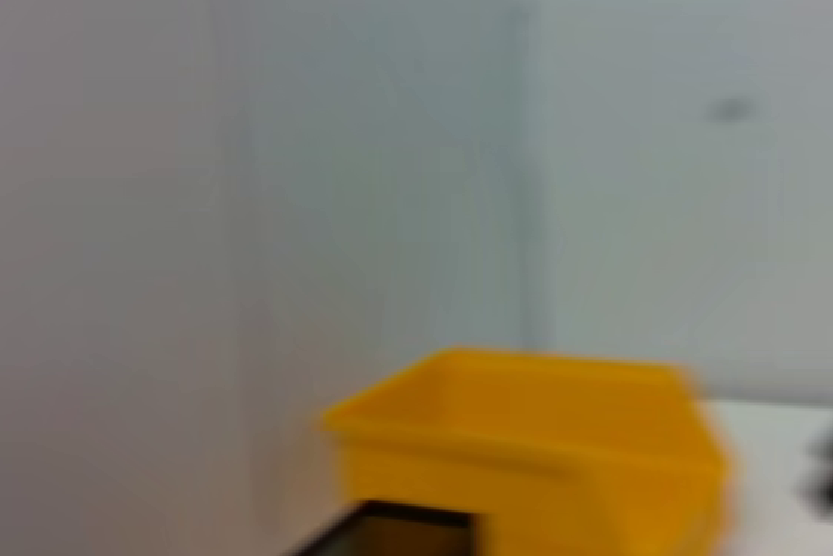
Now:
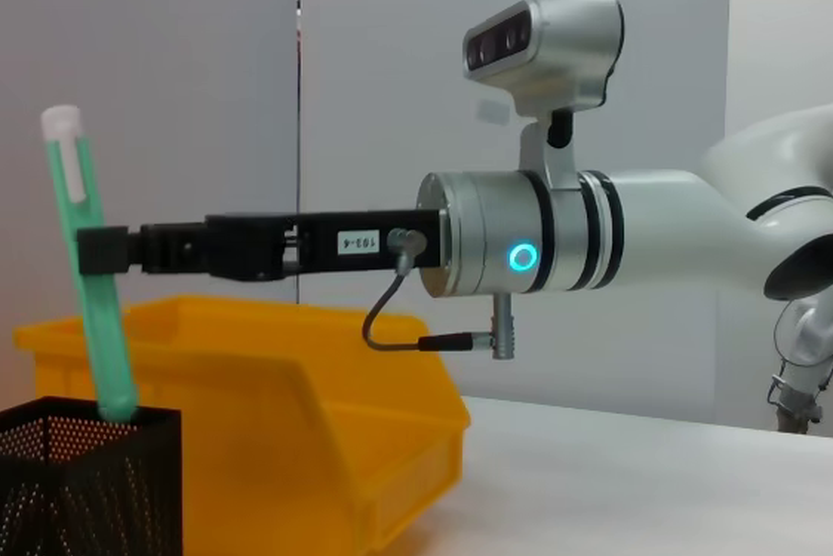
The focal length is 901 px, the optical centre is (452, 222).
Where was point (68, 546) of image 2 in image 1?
out of view
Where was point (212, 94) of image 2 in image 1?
[453, 139]
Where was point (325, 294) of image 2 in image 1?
[572, 303]
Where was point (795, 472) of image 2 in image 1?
out of view
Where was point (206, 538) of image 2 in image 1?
out of view
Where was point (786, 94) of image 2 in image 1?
out of view
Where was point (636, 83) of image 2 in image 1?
out of view
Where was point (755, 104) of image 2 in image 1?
out of view
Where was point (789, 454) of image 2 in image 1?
out of view
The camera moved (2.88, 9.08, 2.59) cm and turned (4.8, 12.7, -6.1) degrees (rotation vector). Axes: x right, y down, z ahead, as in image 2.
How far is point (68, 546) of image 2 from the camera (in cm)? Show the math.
Match in image 1: out of view, so can't triangulate
Depth ≈ 32.6 cm
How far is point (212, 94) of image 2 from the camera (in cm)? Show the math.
Match in image 1: (453, 139)
Lens distortion: small
With the camera's turn undone = (453, 139) rotated by (-4.8, -12.7, 6.1) degrees = (256, 204)
Disparity in y = 204 - 94 = 110 px
Pixels from centre = 204 - 222 = -18 px
Depth = (focal length · move down - pixels from centre · move ahead) / disparity = (901 · 9.08 - (-18) · 2.59) / 110 = (8181.08 - (-46.62)) / 110 = 8227.7 / 110 = 74.8 cm
